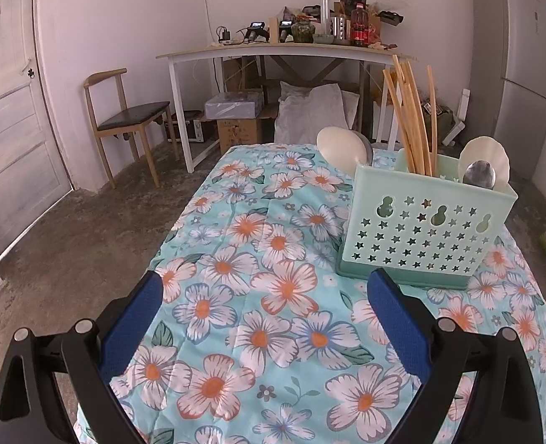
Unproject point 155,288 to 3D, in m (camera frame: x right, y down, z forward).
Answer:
(-0.050, 0.030, 0.100)

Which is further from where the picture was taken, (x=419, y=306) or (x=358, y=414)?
(x=358, y=414)

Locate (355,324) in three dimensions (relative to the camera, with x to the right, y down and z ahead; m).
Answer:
(0.084, 0.105, 0.239)

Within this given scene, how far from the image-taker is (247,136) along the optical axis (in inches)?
54.66

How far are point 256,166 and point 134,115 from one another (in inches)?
45.97

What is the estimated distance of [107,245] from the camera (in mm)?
1009

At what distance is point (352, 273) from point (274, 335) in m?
0.119

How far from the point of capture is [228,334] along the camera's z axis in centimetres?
23.0

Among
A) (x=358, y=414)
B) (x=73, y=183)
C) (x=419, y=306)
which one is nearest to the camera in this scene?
(x=419, y=306)

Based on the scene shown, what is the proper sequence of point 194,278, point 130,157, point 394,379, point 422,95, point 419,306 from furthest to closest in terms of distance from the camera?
point 422,95
point 130,157
point 194,278
point 394,379
point 419,306

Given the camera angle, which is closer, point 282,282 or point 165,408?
point 165,408

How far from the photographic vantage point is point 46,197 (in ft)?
3.831

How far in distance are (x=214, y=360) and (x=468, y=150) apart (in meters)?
0.334

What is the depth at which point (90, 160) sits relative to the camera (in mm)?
1273

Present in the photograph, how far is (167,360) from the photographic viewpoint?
205 mm

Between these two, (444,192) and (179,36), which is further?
(179,36)

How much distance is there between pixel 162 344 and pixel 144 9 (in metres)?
2.092

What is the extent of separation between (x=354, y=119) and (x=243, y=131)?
72.1 centimetres

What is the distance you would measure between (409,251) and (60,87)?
1.706 meters

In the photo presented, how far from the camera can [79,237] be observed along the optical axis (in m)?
1.039

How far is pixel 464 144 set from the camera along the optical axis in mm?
1723

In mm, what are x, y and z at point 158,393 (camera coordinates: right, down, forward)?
(-102, 160, 180)

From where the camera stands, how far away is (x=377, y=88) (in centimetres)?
163.3
